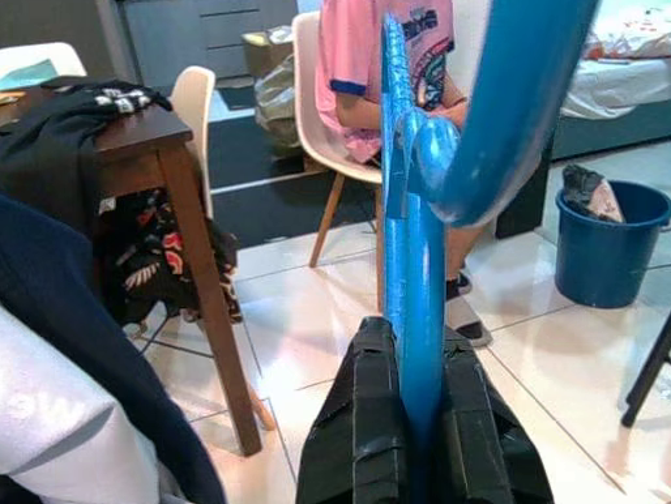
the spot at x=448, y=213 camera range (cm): 6.2
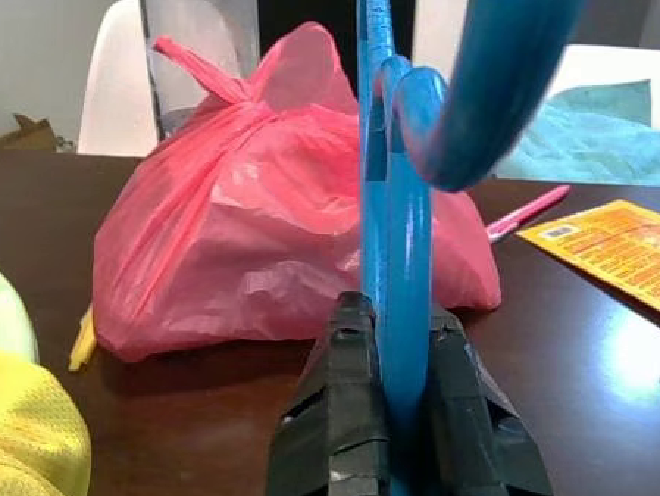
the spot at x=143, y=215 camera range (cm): 30.2
